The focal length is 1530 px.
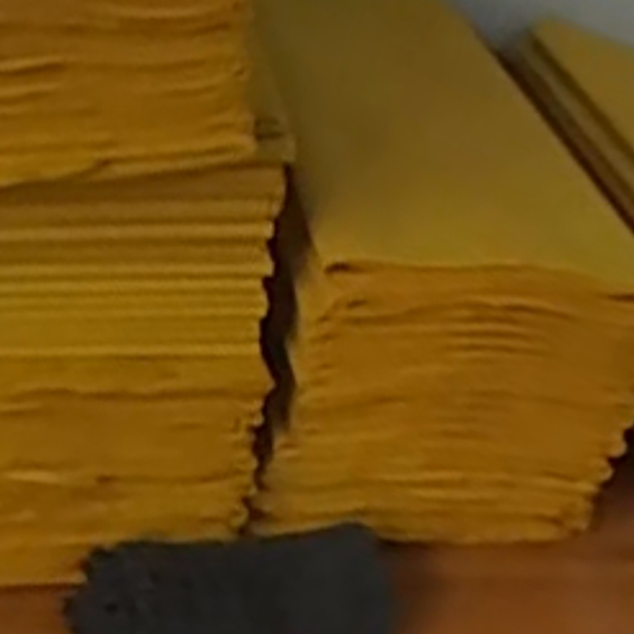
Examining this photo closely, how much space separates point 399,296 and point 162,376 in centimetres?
8.6

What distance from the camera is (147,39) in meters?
0.454

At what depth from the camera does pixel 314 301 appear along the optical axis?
54.1cm

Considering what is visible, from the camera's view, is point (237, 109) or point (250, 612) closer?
point (237, 109)

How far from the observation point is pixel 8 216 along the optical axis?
1.644 feet

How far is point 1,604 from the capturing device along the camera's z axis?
53.8 cm

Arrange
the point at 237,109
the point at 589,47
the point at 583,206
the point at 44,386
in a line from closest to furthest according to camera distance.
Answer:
1. the point at 237,109
2. the point at 44,386
3. the point at 583,206
4. the point at 589,47

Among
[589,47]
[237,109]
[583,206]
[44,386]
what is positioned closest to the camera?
[237,109]

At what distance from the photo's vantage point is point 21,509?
54.2cm

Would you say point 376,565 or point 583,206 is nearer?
point 376,565

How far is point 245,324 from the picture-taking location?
54.4 cm

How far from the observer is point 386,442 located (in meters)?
0.572

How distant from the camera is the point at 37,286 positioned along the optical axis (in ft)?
1.685

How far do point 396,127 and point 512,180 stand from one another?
0.172 feet

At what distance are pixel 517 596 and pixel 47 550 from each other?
17.7cm

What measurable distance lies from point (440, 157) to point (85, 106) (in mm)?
222

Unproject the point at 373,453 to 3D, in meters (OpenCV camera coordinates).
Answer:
(0.021, 0.051, 0.573)

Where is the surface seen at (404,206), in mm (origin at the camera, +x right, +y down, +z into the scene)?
(37, -47, 665)

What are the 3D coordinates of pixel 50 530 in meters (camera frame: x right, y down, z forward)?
(-0.096, 0.077, 0.544)

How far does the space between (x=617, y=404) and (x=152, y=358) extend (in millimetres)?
176

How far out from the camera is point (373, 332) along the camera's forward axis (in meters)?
0.541

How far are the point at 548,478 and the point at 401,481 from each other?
0.057 meters
